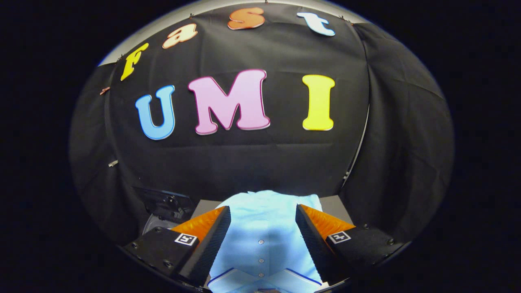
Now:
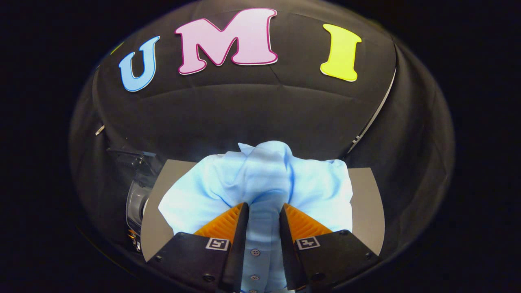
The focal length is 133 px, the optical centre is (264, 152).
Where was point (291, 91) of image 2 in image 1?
[282, 147]
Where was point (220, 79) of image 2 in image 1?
[228, 139]
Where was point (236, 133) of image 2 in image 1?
[243, 184]
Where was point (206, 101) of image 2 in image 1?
[218, 157]
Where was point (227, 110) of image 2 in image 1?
[235, 165]
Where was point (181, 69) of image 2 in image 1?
[197, 129]
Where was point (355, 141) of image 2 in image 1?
[345, 177]
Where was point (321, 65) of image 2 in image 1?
[303, 121]
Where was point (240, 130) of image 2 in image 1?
[246, 182]
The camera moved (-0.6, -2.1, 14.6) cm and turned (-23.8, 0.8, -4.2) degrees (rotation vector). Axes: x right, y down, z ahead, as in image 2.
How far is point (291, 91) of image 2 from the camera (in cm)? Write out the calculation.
Match in image 1: (282, 147)
Lens distortion: too large to triangulate
Depth: about 42.4 cm
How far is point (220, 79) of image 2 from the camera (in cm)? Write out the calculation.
Match in image 1: (228, 139)
Lens distortion: too large to triangulate
Depth: about 38.2 cm
